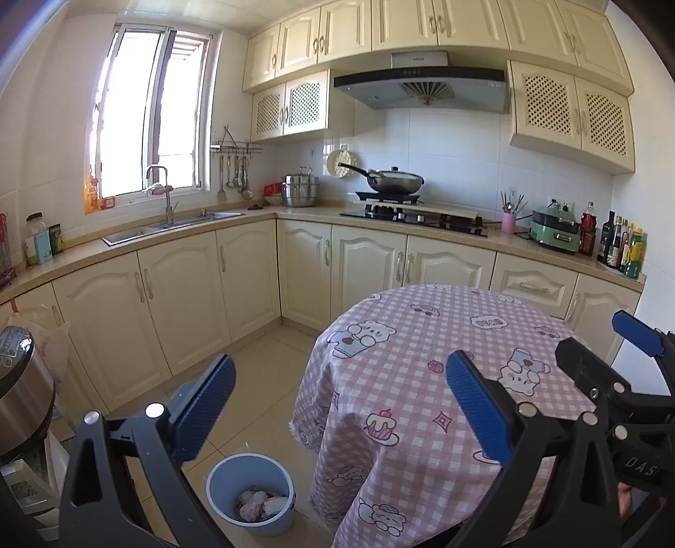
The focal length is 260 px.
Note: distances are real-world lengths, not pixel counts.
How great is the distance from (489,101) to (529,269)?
940 millimetres

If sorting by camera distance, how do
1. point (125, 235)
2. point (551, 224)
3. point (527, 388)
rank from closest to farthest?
point (527, 388) < point (551, 224) < point (125, 235)

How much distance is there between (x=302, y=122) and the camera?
4.953 ft

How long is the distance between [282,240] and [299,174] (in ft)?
1.781

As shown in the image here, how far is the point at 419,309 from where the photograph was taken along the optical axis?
55.5 centimetres

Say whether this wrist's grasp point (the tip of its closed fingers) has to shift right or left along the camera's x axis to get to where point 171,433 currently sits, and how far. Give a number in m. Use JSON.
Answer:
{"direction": "left", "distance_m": 0.056}

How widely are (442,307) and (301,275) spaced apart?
1097mm

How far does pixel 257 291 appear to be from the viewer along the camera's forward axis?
1512 millimetres

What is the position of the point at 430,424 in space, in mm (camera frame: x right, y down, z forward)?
(109, 173, 265)

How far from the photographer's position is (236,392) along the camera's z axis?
3.784 ft

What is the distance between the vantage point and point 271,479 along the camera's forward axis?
617 millimetres

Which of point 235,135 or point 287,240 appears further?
point 235,135

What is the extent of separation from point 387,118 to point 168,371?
2018 millimetres

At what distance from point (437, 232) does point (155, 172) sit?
1662 millimetres

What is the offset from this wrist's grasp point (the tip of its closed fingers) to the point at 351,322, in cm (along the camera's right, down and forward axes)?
(2.2, 4.4, 36.3)

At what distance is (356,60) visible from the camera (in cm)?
112.1

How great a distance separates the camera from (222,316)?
51.88 inches

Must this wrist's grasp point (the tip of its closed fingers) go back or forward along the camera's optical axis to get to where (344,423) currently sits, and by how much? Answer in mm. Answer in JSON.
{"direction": "forward", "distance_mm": 183}

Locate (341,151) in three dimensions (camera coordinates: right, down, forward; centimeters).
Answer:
(0.8, -95.0, 172.6)

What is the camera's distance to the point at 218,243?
1201 millimetres

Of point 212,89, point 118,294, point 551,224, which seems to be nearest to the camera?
point 118,294

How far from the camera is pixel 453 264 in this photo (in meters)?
1.046

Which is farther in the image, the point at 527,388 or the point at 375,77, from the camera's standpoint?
the point at 375,77

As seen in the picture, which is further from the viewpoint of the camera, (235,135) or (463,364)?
(235,135)

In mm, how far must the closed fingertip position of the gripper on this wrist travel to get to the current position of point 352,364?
265

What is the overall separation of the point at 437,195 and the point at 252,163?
143.2 centimetres

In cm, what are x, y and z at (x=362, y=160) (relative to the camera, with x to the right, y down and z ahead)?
(15.9, -85.4, 169.0)
